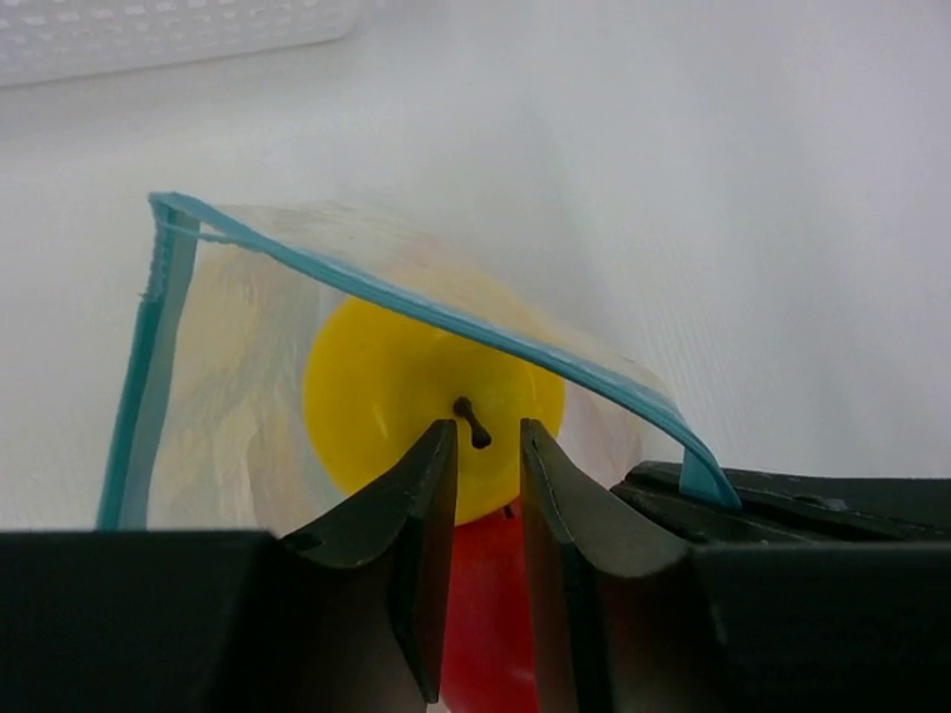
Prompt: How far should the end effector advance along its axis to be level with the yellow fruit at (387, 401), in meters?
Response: 0.020 m

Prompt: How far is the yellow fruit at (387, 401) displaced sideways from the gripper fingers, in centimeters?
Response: left by 3.0 cm

